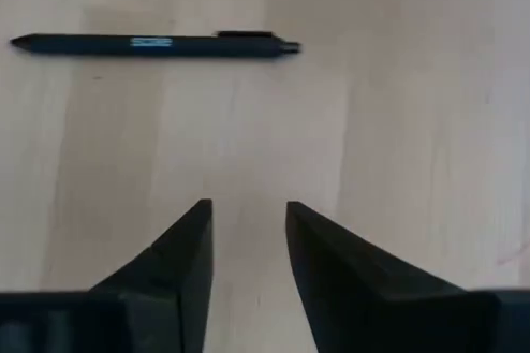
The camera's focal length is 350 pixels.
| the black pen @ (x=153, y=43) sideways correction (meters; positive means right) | -0.04 |
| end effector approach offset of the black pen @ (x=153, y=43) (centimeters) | 9 |
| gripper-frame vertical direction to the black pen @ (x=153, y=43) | up |
